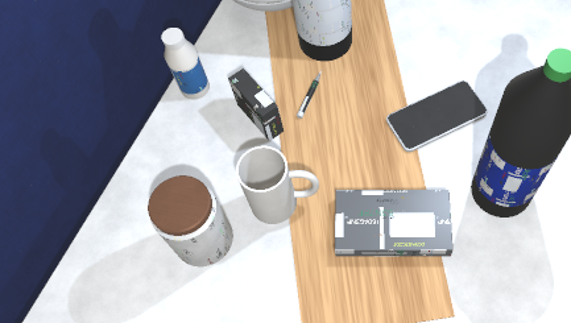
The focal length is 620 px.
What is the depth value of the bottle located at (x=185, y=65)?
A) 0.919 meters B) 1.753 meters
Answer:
A
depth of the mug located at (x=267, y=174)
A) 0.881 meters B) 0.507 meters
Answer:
A
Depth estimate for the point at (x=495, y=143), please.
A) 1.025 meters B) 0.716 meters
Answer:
B
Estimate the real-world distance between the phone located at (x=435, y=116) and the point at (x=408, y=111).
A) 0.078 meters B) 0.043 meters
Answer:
B
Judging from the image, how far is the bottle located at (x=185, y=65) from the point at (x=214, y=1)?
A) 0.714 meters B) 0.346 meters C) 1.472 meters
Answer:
A
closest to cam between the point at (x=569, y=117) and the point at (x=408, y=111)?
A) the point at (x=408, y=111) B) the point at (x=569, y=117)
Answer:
B
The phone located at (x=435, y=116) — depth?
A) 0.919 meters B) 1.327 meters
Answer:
A
